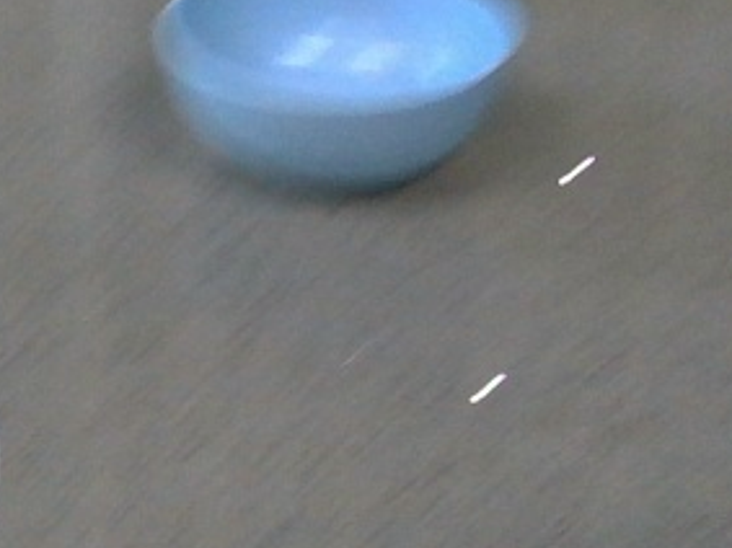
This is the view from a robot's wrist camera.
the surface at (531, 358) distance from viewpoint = 32.1 cm
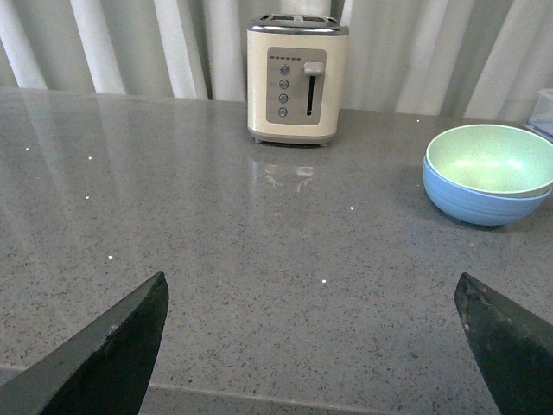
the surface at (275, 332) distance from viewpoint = 27.0 cm
